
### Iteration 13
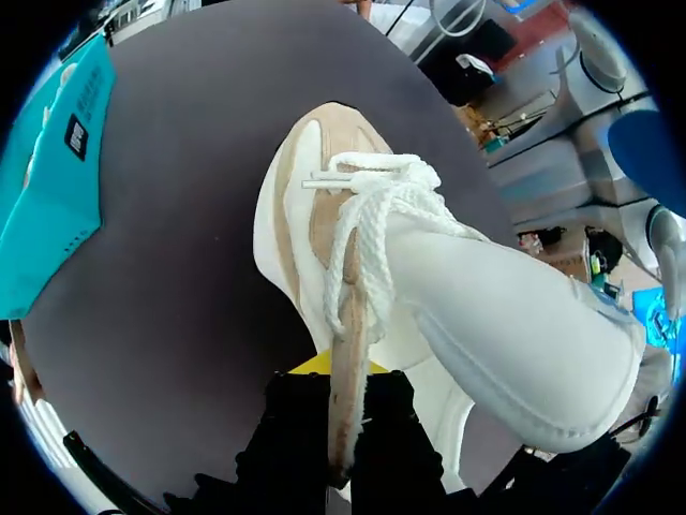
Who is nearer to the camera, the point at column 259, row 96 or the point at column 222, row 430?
point at column 222, row 430
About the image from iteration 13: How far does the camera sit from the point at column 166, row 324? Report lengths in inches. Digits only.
6.8
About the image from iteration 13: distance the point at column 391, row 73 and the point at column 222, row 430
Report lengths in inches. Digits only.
24.6

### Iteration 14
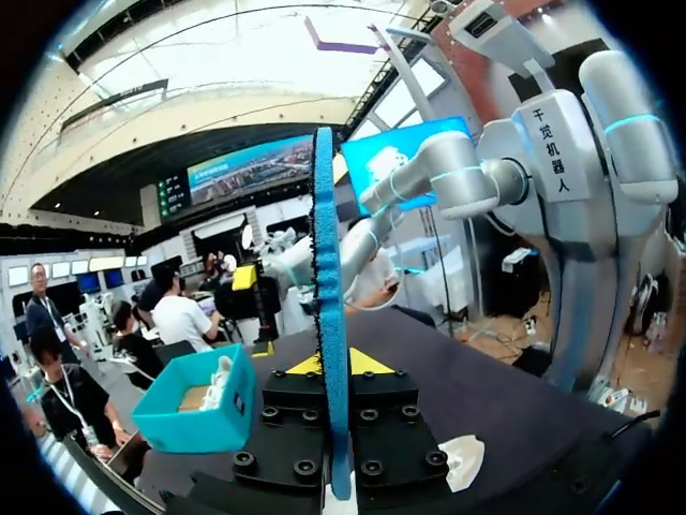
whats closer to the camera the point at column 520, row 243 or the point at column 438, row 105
point at column 520, row 243
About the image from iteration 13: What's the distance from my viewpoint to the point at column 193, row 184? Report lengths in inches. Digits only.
7.8

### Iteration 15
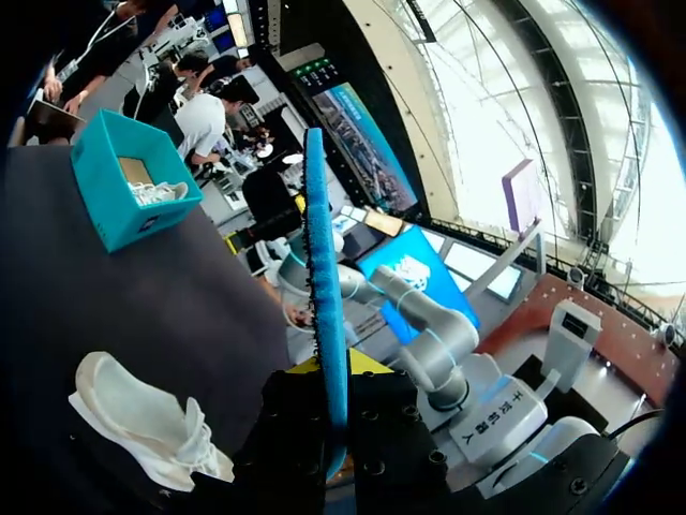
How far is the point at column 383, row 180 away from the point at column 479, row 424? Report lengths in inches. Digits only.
264.4
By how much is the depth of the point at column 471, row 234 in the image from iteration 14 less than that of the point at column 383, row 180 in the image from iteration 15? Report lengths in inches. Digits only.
187.0

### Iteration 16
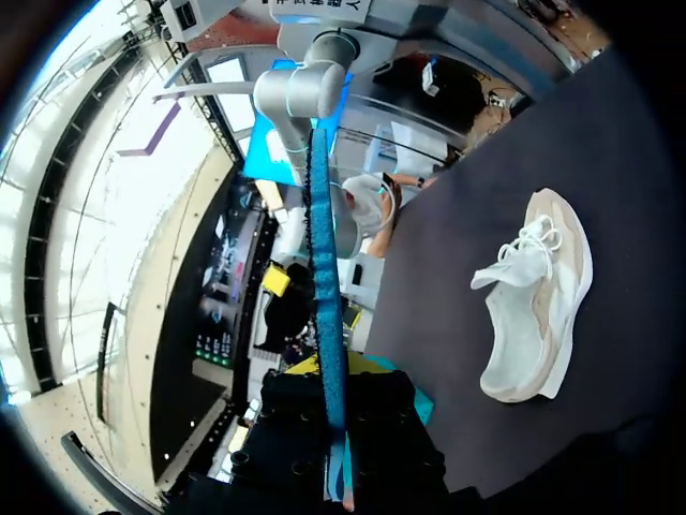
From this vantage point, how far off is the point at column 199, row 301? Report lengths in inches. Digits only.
223.4
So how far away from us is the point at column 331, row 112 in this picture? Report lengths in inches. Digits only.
15.9
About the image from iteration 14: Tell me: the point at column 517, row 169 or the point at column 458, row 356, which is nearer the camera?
point at column 517, row 169
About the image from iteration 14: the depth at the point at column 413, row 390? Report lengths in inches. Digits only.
2.7
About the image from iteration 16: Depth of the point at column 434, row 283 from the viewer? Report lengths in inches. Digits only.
22.9
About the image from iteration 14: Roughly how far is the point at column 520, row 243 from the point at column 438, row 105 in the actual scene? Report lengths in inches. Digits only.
79.1
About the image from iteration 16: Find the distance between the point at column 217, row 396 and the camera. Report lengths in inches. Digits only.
224.4
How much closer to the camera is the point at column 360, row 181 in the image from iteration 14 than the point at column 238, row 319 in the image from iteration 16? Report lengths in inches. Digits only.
172.3
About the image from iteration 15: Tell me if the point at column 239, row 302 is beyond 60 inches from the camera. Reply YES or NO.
NO
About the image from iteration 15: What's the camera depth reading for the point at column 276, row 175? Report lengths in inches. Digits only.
12.6
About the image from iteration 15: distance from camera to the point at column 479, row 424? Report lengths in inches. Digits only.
14.6
